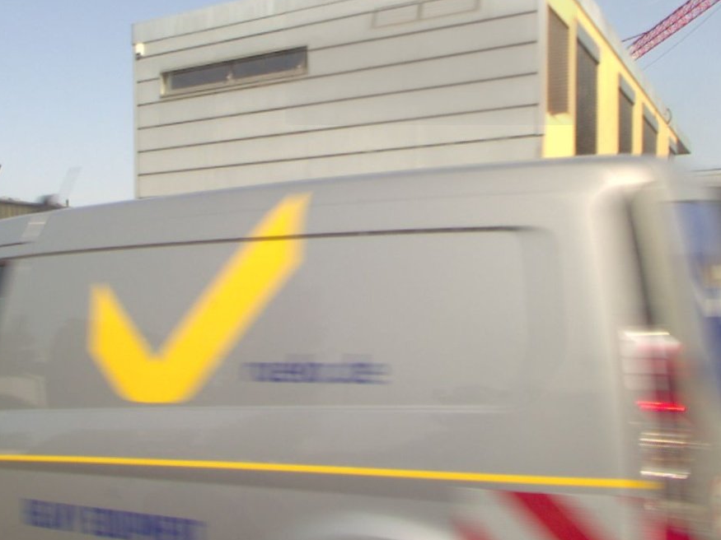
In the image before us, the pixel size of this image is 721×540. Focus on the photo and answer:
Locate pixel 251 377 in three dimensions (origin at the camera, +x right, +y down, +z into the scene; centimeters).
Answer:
(-30, 29, 222)

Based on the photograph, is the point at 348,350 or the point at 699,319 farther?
the point at 348,350

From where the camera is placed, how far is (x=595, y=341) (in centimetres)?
187

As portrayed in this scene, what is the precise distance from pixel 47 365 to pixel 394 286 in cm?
125

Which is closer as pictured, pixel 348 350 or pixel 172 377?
pixel 348 350

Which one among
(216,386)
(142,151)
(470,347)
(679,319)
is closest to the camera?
(679,319)

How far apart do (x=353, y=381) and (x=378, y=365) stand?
0.24ft

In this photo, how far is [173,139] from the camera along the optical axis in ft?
63.4

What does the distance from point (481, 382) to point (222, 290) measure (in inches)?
31.5

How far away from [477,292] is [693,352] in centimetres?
50

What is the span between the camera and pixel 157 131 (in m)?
19.6

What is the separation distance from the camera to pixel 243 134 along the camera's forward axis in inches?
726

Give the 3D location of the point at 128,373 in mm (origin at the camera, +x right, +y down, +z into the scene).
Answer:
(-712, 304, 2419)

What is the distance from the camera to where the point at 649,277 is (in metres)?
1.83

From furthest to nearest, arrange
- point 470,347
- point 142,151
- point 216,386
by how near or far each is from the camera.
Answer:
1. point 142,151
2. point 216,386
3. point 470,347

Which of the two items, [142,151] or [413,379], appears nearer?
[413,379]

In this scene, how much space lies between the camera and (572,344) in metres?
1.84

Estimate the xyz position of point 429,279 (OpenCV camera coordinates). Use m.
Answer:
(0.17, 0.02, 2.06)

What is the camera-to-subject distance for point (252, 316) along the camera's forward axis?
7.48ft

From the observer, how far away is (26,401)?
2.62 m

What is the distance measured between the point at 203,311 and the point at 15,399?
83 cm

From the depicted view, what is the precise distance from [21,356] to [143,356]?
553mm

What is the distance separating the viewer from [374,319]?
2087mm
